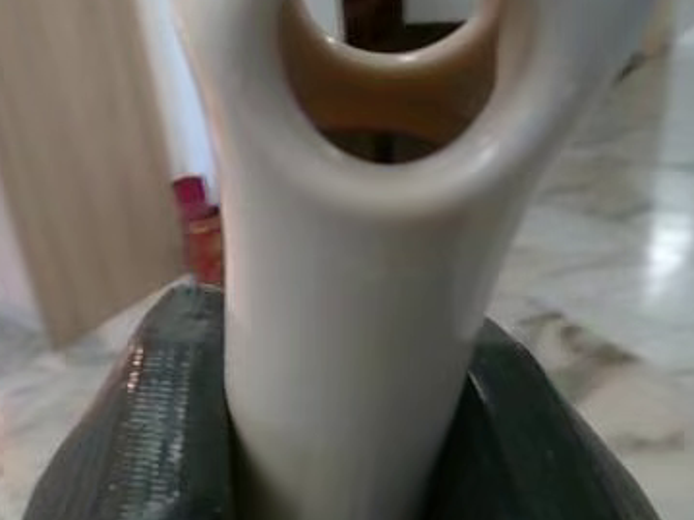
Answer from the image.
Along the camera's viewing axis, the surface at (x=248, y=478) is 0.07 m out.
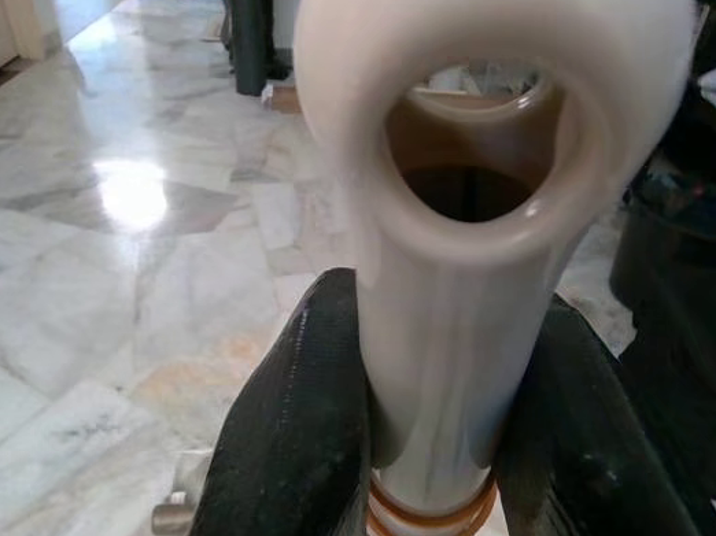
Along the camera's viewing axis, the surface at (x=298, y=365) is 0.07 m out.
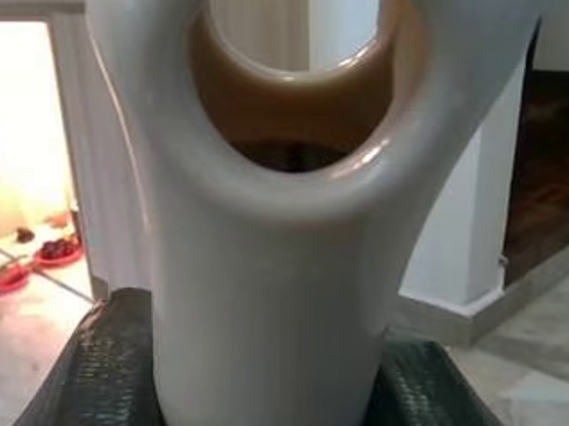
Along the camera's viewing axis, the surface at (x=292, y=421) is 0.06 m out.
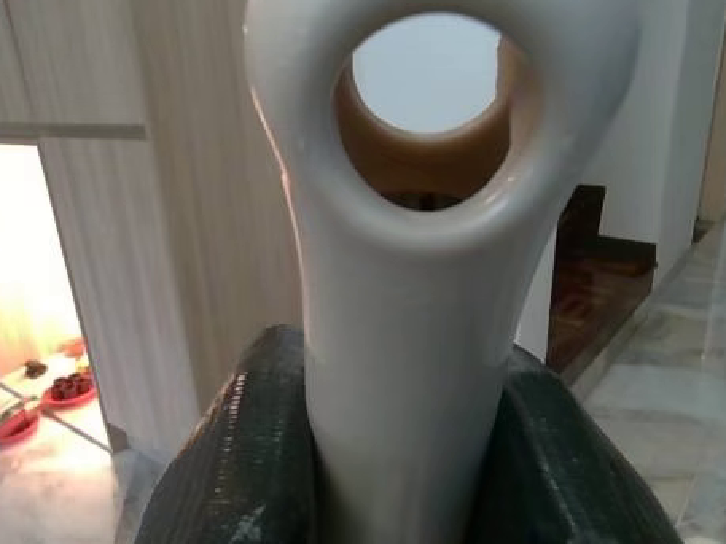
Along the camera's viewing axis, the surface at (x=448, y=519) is 0.07 m out.
